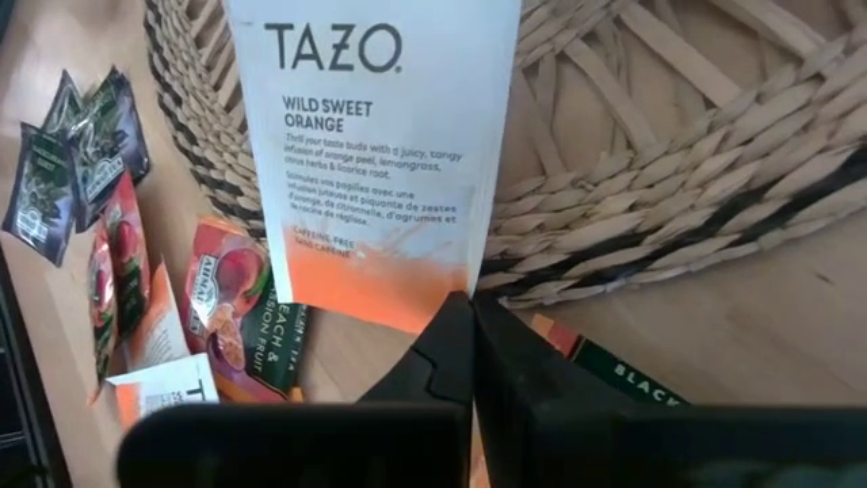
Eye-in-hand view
Operator: Going 10 cm along the direction the fingers point: short of the dark green-black tea sachet @ (37, 221) still? Yes or no?
Robot: Yes
Operator: Compute the lateral displacement of the dark green-black tea sachet @ (37, 221) from the center of the fingertips. Report lengths in centimeters. Tell me briefly.
Robot: Something like 26.4 cm left.
